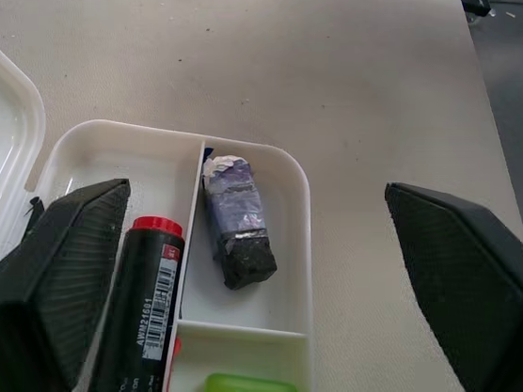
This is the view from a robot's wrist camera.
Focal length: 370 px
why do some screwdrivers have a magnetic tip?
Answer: it holds steel screws in place so they don't fall off while you're lining them up.
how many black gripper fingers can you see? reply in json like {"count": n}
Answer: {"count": 2}
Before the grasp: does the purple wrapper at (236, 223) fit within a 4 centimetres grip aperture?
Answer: Yep.
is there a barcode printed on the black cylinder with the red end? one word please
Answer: yes
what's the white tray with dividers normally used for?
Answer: keeping small items sorted
